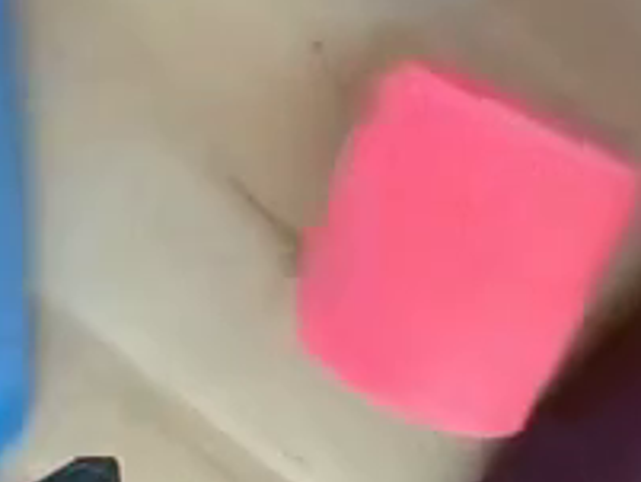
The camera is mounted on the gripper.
Prompt: Find the distance between point x=157, y=285 and point x=237, y=317. Answer in m. Return JSON.
Response: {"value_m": 0.018}

Prompt: Give me the range from the camera to point x=132, y=247. Answer in m. Return JSON.
Response: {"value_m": 0.220}

Prompt: What's the camera's distance to point x=237, y=317 (m)? Return JSON.
Response: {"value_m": 0.219}

Prompt: Tell me the distance between point x=537, y=81 and point x=294, y=451. Answer in m. Return JSON.
Response: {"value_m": 0.092}

Prompt: What's the depth to point x=157, y=285 (m)? Return JSON.
Response: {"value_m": 0.221}

Prompt: What depth would a depth sensor at the camera report for point x=537, y=81 (m)? Return JSON.
Response: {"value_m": 0.199}

